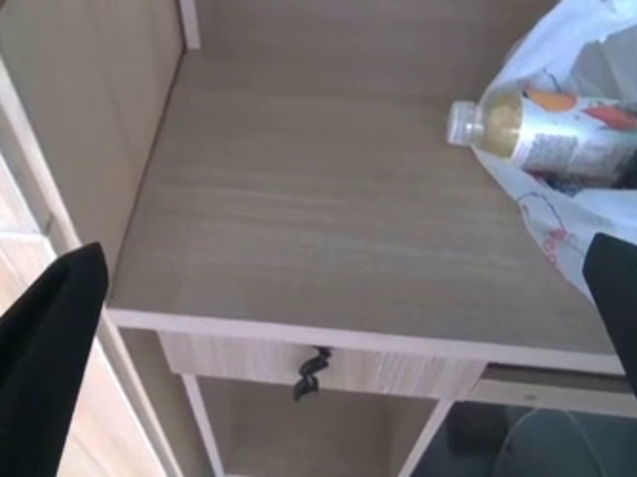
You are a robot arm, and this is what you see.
Relative to the camera, point 221,434 is deeper than point 468,287 by 38.6 centimetres.
The depth at point 65,137 is 40.3 centimetres.
Between point 339,428 and point 443,175, the one more in the foreground is point 443,175.
The image puts point 126,259 at a depth of 52.7 centimetres.
Taking depth into account, point 339,428 and point 126,259 are 65.3 centimetres apart.
Along the camera's viewing axis, point 535,382 is 59.4 centimetres out.
